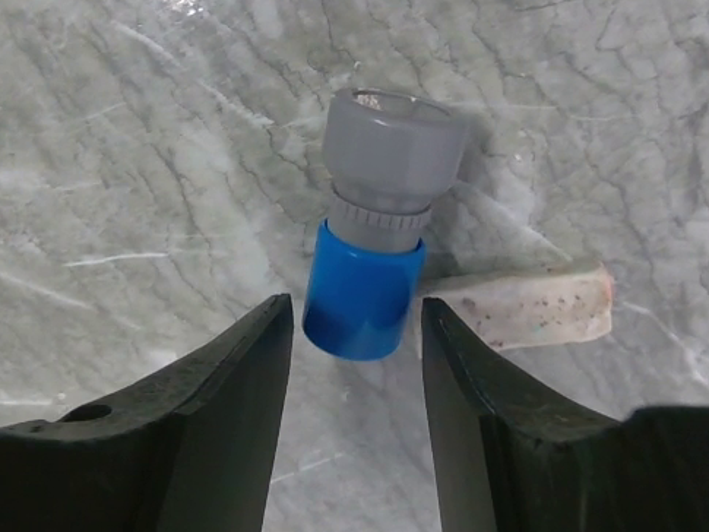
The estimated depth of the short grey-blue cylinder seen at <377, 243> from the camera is 0.139 meters.
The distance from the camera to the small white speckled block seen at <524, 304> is 0.155 meters.
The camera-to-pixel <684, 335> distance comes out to 0.168 meters.
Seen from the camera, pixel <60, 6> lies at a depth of 0.144 meters.
